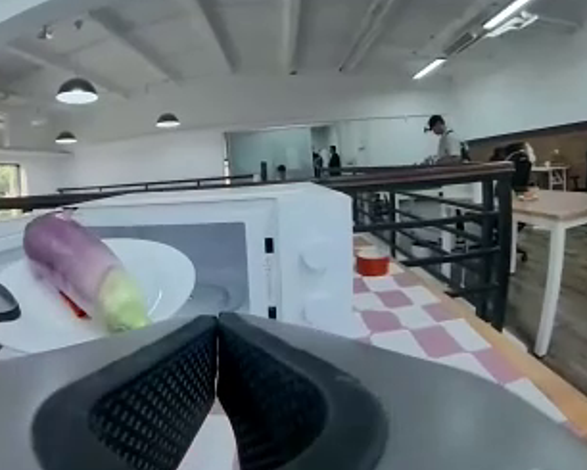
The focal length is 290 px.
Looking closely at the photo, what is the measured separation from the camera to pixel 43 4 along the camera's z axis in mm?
928

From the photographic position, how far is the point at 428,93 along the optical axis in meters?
4.854

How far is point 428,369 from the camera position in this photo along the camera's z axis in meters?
0.080

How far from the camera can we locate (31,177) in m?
4.380

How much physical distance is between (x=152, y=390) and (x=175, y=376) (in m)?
0.011

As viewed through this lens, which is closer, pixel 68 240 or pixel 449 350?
pixel 68 240

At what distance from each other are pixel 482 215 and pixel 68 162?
624.1cm

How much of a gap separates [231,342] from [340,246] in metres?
0.315

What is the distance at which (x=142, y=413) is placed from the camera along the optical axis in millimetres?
70

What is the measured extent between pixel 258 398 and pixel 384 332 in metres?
0.489

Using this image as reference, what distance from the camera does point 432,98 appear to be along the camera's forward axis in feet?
16.012

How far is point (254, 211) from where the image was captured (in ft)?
1.355

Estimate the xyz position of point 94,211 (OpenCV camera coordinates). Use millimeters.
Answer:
(-311, -26, 392)

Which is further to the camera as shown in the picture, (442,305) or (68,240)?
(442,305)

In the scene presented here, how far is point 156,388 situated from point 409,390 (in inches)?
2.62

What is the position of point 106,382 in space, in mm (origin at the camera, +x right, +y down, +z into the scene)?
(-44, 39, 61)

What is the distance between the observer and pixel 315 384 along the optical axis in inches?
2.91

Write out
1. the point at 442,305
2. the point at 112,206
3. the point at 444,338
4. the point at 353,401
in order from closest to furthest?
1. the point at 353,401
2. the point at 112,206
3. the point at 444,338
4. the point at 442,305

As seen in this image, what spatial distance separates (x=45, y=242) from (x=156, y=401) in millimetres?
182

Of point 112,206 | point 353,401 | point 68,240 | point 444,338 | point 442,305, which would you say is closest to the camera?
point 353,401

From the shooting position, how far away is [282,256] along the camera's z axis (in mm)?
411

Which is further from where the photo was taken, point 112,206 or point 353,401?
point 112,206

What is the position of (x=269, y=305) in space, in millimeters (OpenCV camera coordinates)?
(-34, 107, 445)
